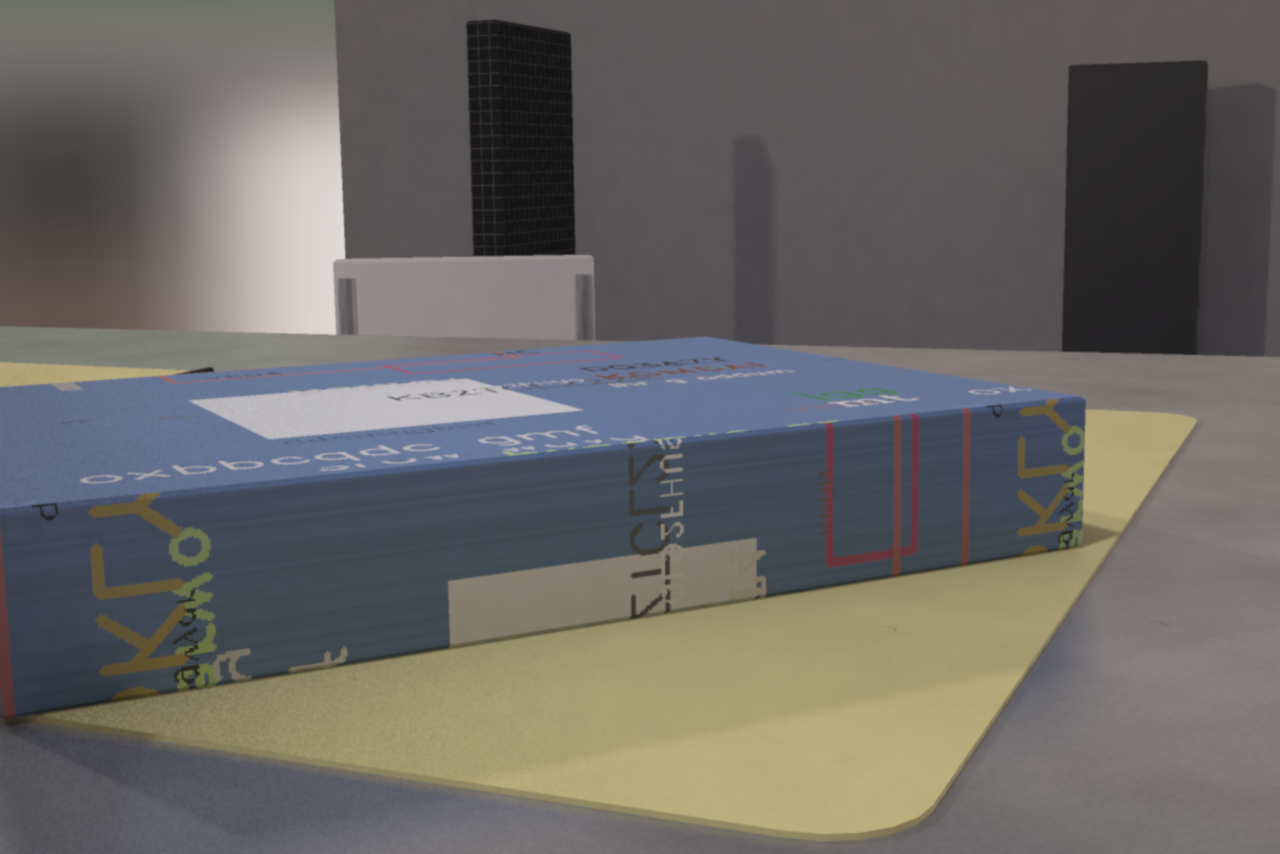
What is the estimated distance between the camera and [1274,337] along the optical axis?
3.773 metres

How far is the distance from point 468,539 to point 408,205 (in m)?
5.681

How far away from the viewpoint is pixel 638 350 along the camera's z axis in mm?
440

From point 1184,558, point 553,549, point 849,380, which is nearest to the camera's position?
point 553,549

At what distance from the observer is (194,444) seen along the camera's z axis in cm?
29.8

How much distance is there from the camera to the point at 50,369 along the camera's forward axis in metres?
0.694

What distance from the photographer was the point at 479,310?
105.97 inches

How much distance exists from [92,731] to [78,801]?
2.8cm

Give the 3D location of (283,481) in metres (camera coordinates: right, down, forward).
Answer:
(-0.056, 0.009, 0.263)

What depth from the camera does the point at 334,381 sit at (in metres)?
0.385

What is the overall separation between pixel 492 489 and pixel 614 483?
23 mm

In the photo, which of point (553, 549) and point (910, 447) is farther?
point (910, 447)

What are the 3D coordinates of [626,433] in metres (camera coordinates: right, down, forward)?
(-0.002, 0.001, 0.303)

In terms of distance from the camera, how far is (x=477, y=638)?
0.282 m

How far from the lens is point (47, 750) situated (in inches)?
9.32

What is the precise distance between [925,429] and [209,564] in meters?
0.140

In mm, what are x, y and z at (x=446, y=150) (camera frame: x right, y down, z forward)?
(-661, -945, 5672)

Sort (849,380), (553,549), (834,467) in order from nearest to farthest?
(553,549)
(834,467)
(849,380)

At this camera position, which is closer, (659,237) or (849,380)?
(849,380)

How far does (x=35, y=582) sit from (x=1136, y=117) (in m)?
3.567

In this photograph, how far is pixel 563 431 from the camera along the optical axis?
0.307 m

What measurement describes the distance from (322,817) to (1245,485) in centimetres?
28.2
